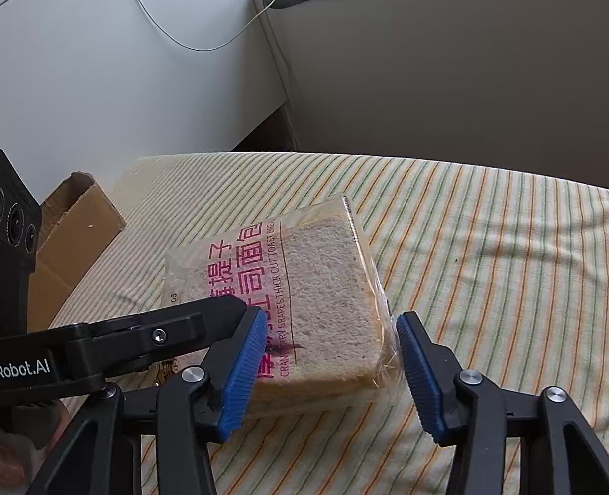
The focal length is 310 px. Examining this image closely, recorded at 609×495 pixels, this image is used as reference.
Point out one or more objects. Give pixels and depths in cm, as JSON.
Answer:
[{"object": "grey padded headboard", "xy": [500, 89], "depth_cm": 42.8}, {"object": "cardboard box", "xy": [72, 243], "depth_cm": 24.8}]

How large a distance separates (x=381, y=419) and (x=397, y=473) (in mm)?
27

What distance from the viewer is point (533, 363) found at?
10.5cm

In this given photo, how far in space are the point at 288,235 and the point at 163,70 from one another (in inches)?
19.68

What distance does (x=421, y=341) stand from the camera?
0.09 meters

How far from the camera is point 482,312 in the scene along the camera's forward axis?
132mm

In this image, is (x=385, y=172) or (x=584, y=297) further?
(x=385, y=172)

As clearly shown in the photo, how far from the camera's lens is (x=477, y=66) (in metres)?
0.42

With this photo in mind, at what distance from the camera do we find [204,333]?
0.370ft

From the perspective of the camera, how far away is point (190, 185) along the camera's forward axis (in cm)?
30.5

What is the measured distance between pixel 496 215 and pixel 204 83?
57.2 cm

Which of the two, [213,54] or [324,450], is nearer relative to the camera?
[324,450]

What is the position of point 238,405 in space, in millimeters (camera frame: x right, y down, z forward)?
(-19, 45, 78)

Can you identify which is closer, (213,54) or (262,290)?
(262,290)

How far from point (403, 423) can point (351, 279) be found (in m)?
0.07

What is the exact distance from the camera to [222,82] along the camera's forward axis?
558 mm

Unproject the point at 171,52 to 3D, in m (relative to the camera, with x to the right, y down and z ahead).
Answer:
(-0.251, -0.350, 0.440)

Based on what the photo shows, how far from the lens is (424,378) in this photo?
7.7cm
